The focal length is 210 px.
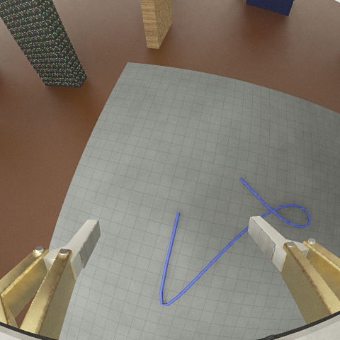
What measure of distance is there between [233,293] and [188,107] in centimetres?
25.6

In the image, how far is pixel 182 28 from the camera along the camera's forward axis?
5.379 feet

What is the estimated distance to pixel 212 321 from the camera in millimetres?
202

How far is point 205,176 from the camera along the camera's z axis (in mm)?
265

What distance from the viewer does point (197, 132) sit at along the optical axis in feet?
0.945

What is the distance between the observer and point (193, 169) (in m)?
0.269

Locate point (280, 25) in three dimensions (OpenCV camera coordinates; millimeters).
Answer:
(1181, -1518, 1697)

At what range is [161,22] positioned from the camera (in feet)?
4.546

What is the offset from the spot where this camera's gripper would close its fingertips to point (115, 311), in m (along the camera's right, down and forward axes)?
(-0.067, 0.128, 0.069)

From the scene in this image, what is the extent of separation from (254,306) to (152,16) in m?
1.635

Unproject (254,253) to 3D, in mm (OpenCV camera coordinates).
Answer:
(102, 99, 229)

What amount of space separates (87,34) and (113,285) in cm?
219.0

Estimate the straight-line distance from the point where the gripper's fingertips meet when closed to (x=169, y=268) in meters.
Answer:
0.115

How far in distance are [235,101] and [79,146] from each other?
1140mm

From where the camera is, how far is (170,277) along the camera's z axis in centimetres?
22.3

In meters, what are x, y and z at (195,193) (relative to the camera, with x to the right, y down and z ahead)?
(0.031, 0.029, 0.258)

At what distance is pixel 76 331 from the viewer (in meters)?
0.196

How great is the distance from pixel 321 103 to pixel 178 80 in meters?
1.571

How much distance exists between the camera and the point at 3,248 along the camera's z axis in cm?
100.3

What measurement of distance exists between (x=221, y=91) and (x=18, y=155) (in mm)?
1468
